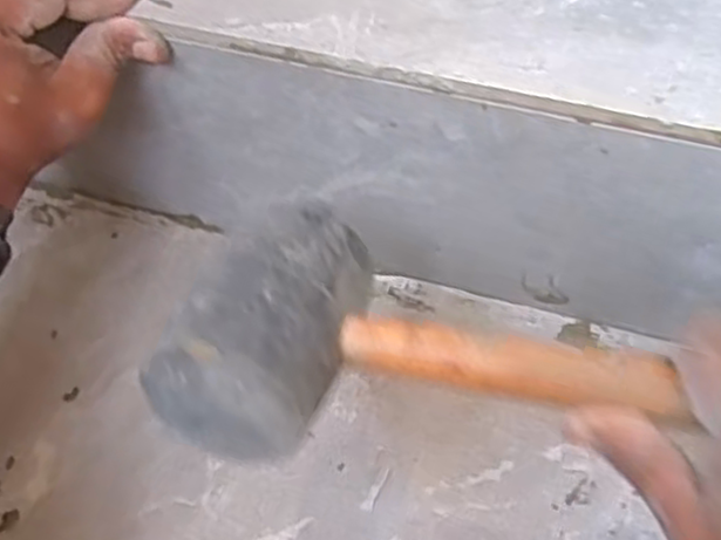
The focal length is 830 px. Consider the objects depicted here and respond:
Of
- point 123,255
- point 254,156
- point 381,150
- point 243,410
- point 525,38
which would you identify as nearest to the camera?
point 243,410

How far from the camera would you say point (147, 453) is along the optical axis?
46.0 centimetres

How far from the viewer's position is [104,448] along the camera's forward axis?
0.466 meters

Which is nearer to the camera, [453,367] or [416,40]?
[453,367]

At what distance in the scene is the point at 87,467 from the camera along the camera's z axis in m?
0.461

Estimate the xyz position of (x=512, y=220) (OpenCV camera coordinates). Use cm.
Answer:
(8.0, -2.6, 43.1)

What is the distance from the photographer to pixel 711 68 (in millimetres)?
355

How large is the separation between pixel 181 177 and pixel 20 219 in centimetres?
11.8

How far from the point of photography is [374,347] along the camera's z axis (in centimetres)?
31.6

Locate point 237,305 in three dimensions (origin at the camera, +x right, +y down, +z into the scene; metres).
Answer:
(-0.043, 0.013, 0.296)

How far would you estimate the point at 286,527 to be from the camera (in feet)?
1.407

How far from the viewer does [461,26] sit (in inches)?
15.17

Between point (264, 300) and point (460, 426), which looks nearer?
point (264, 300)

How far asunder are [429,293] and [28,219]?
265 mm

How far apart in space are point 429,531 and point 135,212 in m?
0.281

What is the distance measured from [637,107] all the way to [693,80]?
3.0 cm

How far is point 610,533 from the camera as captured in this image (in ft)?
1.342

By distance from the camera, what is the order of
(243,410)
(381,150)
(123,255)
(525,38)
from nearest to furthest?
(243,410) → (525,38) → (381,150) → (123,255)

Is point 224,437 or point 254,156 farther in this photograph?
point 254,156

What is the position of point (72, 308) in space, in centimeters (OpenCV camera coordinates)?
(-17.5, 2.4, 52.0)

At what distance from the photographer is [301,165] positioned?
45.9 cm

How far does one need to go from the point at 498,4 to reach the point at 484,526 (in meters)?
0.259

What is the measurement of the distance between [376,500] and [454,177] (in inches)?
6.79
